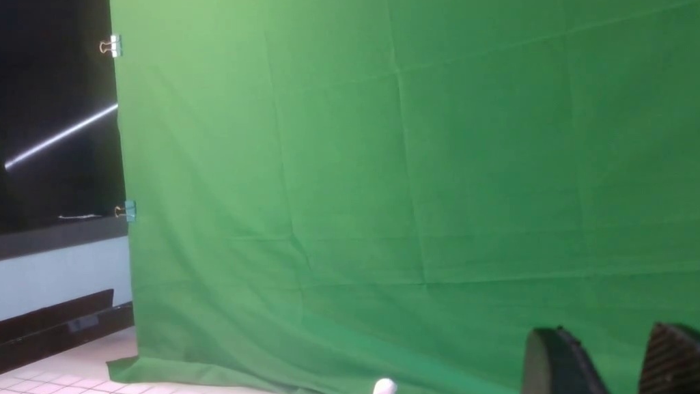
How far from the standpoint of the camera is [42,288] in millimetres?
2004

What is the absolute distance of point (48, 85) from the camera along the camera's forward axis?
123.2 cm

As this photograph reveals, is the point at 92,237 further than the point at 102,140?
Yes

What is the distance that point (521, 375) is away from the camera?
68.2 cm

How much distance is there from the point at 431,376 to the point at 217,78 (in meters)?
0.504

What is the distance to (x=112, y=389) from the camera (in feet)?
3.029

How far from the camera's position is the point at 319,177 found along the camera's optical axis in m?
0.815

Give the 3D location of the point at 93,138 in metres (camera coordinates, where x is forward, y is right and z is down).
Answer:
(1.261, -0.507, -0.116)

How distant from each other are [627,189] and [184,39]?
0.640 meters

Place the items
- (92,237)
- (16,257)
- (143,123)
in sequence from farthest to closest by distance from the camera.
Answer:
(92,237)
(16,257)
(143,123)

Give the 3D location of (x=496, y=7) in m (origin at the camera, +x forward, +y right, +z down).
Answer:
(0.678, 0.161, -0.207)

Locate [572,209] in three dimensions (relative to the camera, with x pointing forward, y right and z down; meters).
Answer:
(0.651, 0.237, 0.014)

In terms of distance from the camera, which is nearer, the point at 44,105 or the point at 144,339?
the point at 144,339

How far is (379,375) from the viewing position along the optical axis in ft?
2.517

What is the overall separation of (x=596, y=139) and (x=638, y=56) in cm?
9.0

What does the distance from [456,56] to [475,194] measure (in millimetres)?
160

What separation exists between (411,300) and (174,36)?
521mm

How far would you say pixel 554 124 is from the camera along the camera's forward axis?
65.5cm

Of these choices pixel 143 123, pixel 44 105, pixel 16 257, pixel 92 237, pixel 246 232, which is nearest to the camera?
pixel 246 232

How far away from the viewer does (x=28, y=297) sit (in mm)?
1931

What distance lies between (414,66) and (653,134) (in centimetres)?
27.5

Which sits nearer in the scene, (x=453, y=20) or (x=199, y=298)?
(x=453, y=20)

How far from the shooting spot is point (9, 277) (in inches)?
74.92
